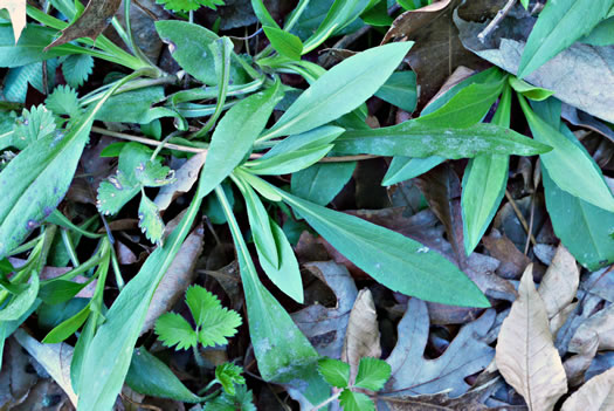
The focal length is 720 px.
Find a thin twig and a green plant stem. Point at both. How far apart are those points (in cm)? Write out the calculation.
Thin twig: at (204, 150), depth ≈ 35.4 cm
Green plant stem: at (101, 42), depth ≈ 34.7 cm
Offset across the image ≈ 7.1 cm
Depth offset = 35.4 - 34.7 = 0.7 cm
Distance = √(offset across the image² + depth offset²) = √(7.1² + 0.7²) = 7.1 cm
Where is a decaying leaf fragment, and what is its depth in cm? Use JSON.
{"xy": [361, 333], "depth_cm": 37.1}
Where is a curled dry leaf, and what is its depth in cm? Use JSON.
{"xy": [176, 279], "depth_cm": 36.7}
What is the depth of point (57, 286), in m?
0.35
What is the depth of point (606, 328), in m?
0.37
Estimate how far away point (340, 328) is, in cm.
37.5
